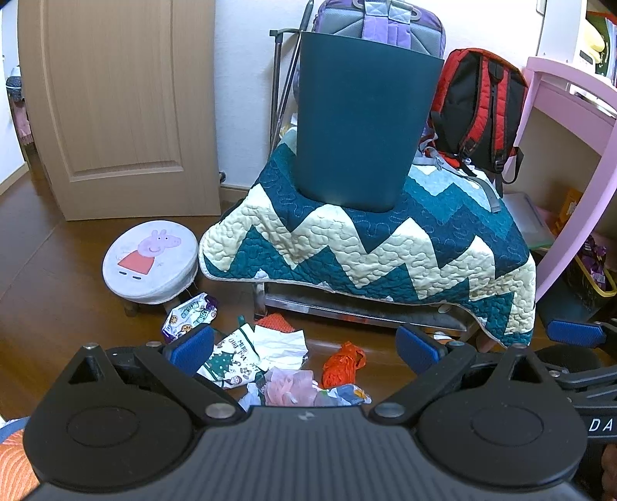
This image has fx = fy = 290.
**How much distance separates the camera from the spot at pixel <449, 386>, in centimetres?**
Maybe 7.0 centimetres.

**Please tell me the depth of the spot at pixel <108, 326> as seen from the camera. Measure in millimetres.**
About 697 millimetres from the camera.

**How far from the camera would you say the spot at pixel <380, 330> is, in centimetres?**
About 78.3 centimetres from the camera.

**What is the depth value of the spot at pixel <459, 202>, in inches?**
The depth is 23.0 inches.

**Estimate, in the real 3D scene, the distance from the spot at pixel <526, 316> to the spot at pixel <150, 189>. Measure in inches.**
My estimate is 48.7 inches.

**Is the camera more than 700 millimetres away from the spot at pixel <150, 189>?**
Yes

